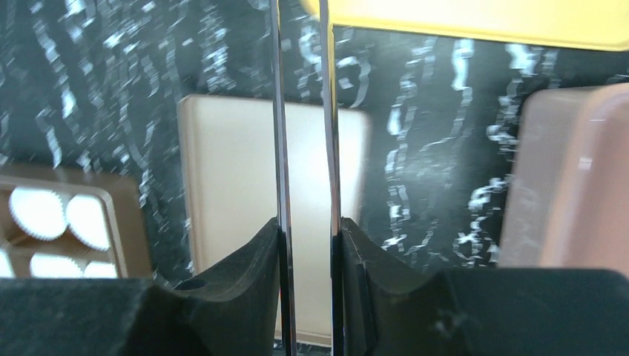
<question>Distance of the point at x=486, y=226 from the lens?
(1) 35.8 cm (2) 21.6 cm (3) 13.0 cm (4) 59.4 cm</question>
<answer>(1)</answer>
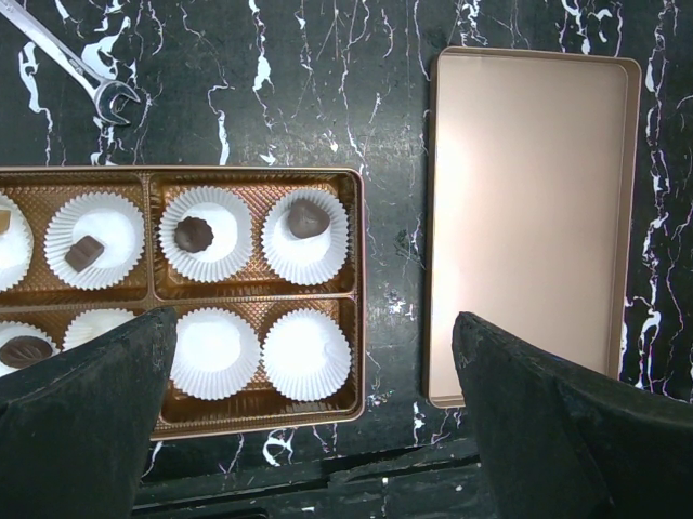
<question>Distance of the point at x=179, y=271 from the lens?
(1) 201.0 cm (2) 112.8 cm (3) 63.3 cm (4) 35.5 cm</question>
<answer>(4)</answer>
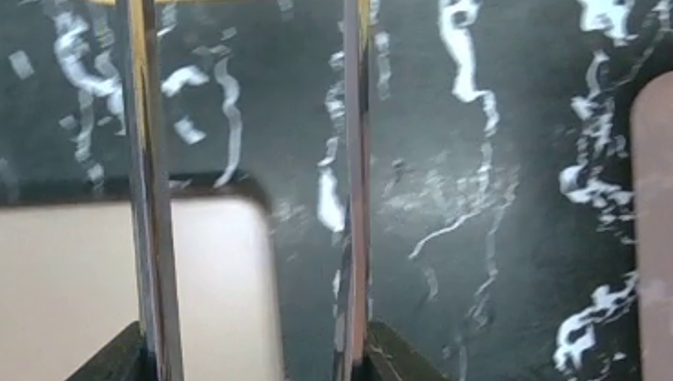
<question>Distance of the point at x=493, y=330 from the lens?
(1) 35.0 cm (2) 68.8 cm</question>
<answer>(1)</answer>
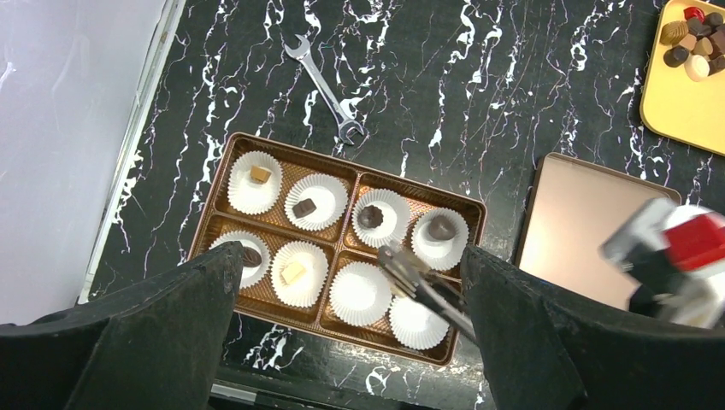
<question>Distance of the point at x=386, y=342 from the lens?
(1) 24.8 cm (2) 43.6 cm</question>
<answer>(2)</answer>
